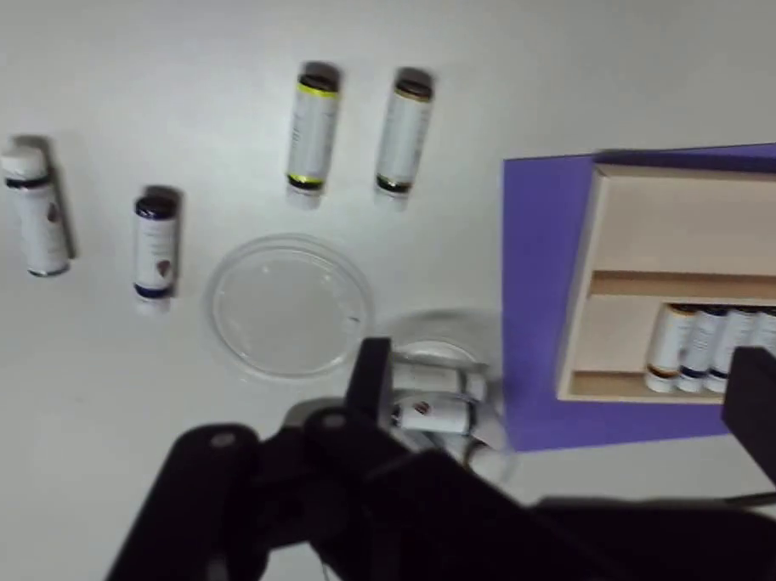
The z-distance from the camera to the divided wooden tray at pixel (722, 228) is 44.7 centimeters.
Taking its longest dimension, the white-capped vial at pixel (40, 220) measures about 8.0 centimeters.
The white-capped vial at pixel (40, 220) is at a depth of 37.7 centimeters.
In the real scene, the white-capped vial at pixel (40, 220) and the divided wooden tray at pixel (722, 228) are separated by 44.8 centimeters, point to point.
